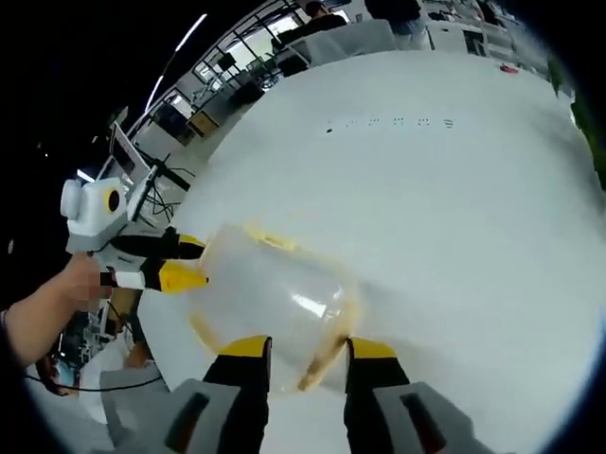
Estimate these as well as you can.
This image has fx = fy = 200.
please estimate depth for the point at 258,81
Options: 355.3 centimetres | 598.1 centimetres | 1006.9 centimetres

355.3 centimetres

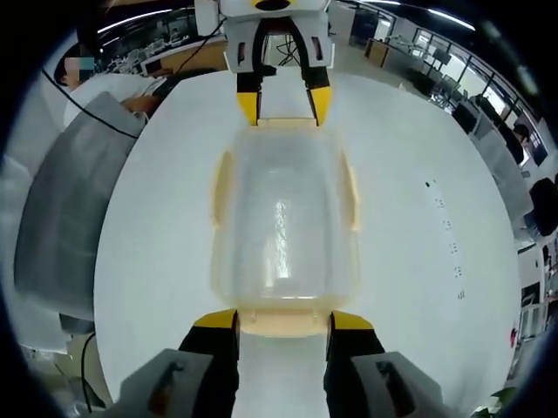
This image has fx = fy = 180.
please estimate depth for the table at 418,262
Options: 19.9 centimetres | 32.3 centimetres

19.9 centimetres

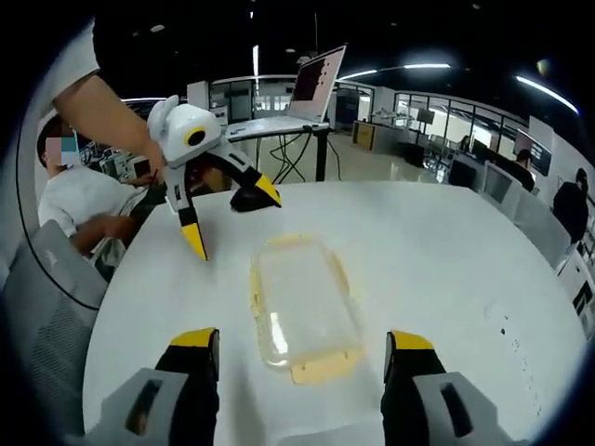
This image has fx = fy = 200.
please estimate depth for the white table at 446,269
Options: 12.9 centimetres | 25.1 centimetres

25.1 centimetres

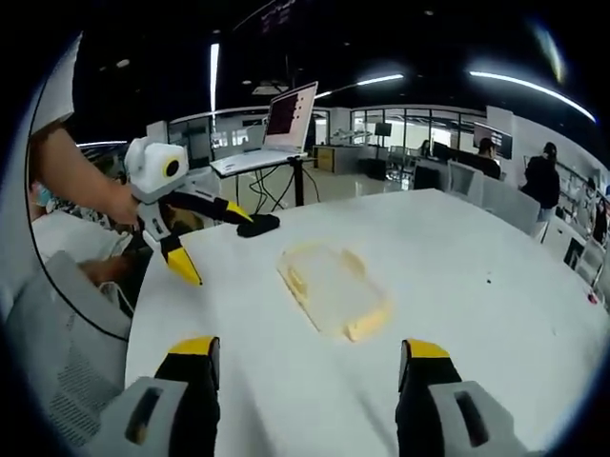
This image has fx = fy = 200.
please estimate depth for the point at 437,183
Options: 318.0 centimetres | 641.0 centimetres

318.0 centimetres

